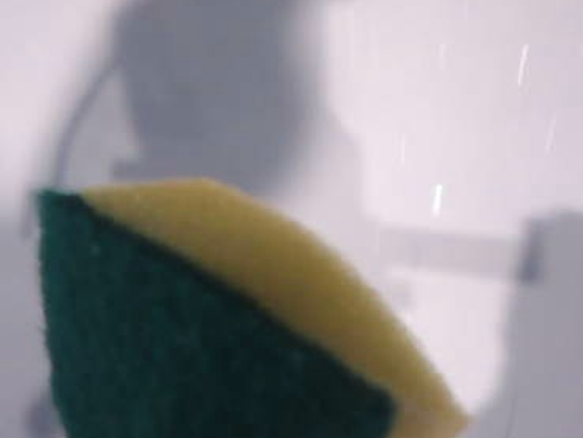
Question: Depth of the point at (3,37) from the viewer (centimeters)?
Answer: Around 32.8 centimeters

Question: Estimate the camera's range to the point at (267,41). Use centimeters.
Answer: Around 28.4 centimeters

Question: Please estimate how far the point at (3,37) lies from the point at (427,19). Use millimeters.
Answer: Around 193 millimeters

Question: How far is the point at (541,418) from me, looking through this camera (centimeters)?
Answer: Around 23.1 centimeters

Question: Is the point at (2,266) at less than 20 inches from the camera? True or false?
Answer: True

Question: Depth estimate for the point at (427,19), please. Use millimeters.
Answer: Around 264 millimeters

